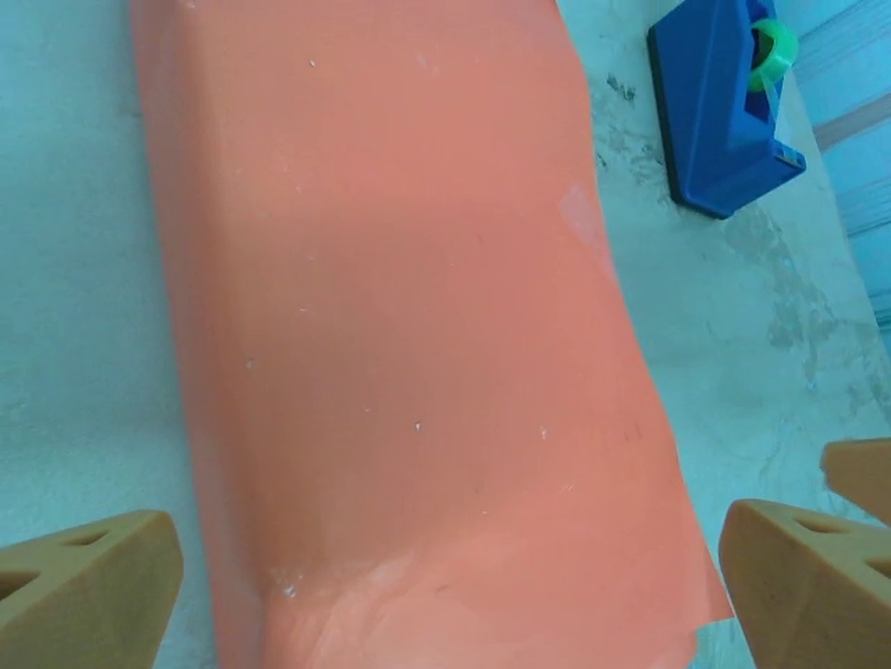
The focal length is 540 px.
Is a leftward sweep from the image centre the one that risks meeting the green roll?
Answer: no
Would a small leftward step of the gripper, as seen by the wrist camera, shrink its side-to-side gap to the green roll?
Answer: no
